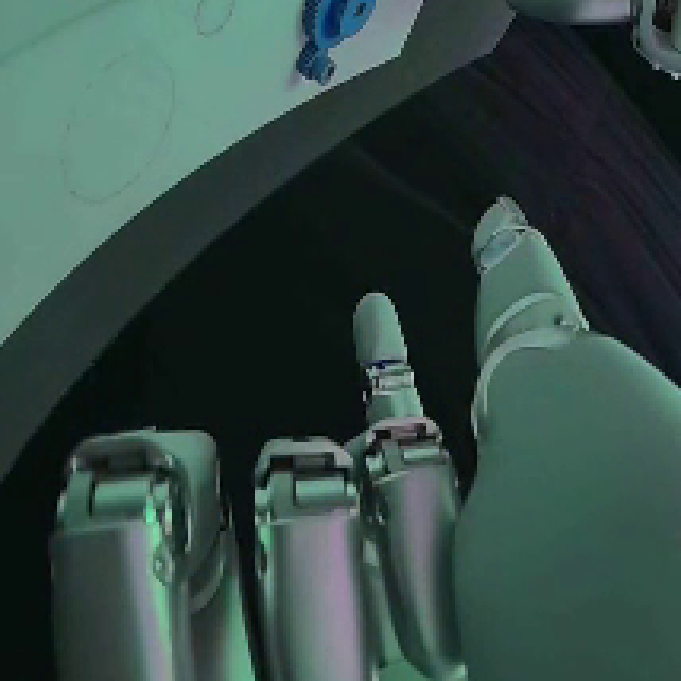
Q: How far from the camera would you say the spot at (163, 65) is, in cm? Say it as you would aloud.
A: nineteen centimetres
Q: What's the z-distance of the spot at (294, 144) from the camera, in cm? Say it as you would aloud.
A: thirty-nine centimetres
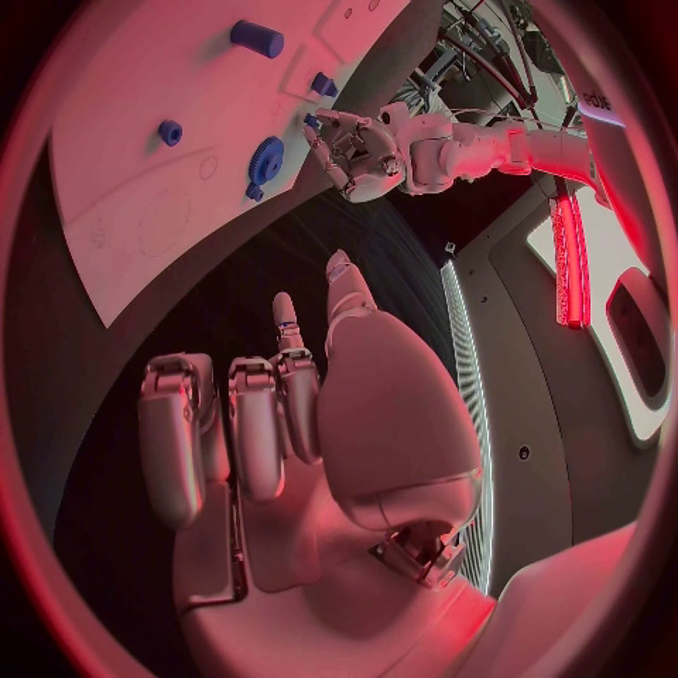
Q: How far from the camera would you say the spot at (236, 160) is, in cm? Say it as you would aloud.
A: seventeen centimetres
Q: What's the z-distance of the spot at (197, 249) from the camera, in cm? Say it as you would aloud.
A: twenty-four centimetres
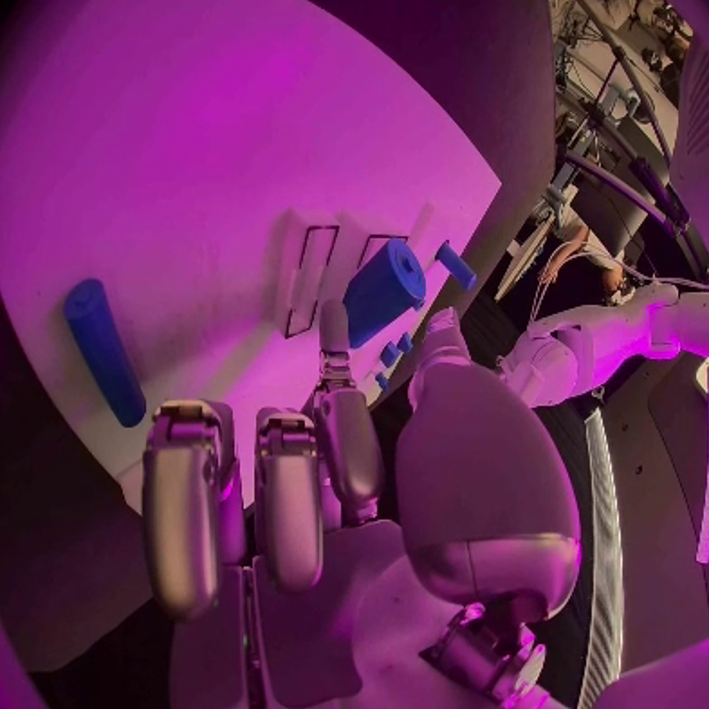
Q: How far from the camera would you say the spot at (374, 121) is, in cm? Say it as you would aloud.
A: ten centimetres
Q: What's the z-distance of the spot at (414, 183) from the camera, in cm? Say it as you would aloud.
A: fourteen centimetres
